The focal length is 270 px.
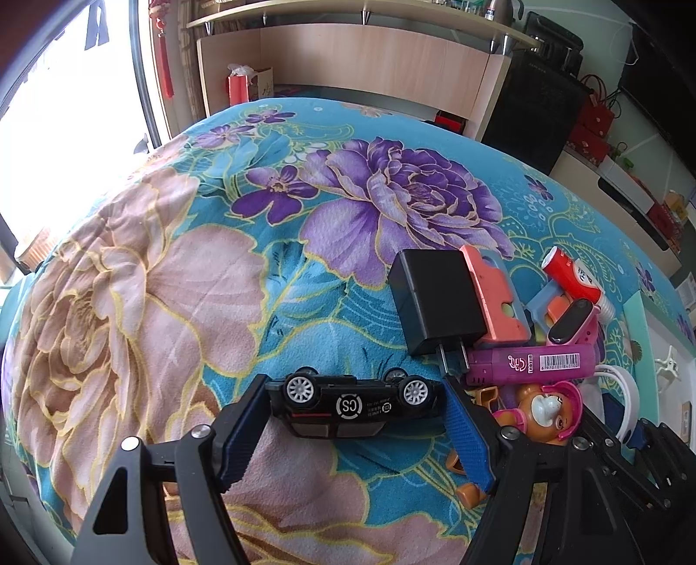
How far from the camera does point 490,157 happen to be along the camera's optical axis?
0.28 meters

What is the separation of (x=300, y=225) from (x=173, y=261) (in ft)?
0.30

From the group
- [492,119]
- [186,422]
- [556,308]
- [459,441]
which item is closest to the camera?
[459,441]

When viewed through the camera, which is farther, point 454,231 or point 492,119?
point 492,119

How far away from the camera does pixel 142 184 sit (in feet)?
0.56

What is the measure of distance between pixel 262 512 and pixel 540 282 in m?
0.24

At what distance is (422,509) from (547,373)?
92 millimetres

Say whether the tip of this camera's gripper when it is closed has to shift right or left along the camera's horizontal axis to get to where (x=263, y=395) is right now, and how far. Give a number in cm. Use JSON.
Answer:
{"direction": "left", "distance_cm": 3.4}

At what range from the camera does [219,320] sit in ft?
0.43

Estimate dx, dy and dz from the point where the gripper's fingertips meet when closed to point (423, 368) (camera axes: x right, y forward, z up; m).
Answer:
(0.037, 0.002, 0.003)

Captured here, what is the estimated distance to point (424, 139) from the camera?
27.7 centimetres

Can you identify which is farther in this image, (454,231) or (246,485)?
(454,231)

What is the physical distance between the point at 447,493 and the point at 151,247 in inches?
9.36

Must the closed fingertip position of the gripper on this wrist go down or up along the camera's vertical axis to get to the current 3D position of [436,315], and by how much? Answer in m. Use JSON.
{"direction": "up", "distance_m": 0.031}

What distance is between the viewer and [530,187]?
0.25 meters

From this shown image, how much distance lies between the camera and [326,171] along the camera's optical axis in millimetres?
212

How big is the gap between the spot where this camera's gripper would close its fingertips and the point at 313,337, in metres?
0.03

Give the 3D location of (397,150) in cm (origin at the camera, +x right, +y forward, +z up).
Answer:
(4.8, 25.2, 17.0)

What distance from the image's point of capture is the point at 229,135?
24.2 centimetres

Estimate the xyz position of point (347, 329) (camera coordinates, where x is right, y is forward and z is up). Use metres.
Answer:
(-0.003, 0.139, -0.012)

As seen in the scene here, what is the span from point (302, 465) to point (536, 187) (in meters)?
0.37

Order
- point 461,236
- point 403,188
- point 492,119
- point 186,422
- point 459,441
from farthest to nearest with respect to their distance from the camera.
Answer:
point 492,119 → point 403,188 → point 461,236 → point 186,422 → point 459,441

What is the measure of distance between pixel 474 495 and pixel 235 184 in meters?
0.25

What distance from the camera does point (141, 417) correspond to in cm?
9.9

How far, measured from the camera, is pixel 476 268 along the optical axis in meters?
0.15

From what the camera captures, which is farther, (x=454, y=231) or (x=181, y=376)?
(x=454, y=231)

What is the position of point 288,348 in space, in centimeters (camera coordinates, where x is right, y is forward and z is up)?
(-3.2, 12.9, -2.1)
